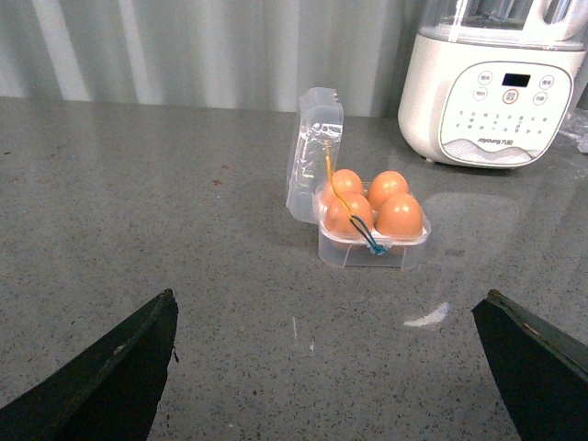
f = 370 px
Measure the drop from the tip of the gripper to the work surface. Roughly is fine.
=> 13 cm
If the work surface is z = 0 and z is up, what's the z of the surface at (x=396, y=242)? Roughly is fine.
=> 3 cm
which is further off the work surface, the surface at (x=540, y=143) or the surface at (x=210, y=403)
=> the surface at (x=540, y=143)
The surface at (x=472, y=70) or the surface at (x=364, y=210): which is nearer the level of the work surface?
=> the surface at (x=364, y=210)
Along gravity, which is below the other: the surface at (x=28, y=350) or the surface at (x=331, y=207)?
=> the surface at (x=28, y=350)
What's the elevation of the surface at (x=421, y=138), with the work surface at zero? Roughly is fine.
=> 4 cm
